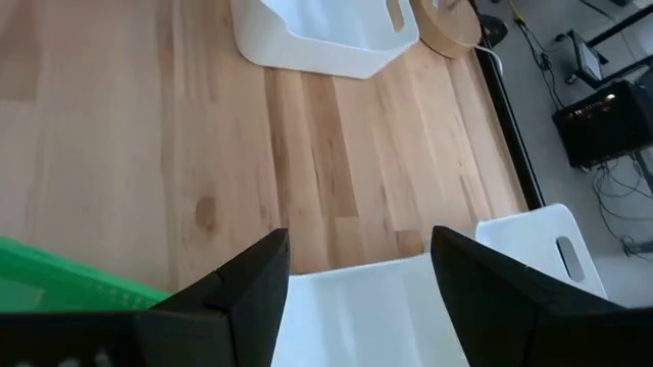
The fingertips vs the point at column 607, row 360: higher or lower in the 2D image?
higher
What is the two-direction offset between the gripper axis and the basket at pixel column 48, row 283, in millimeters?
left 181; down 69
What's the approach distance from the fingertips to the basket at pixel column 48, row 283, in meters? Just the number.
0.066
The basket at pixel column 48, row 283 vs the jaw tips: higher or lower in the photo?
lower
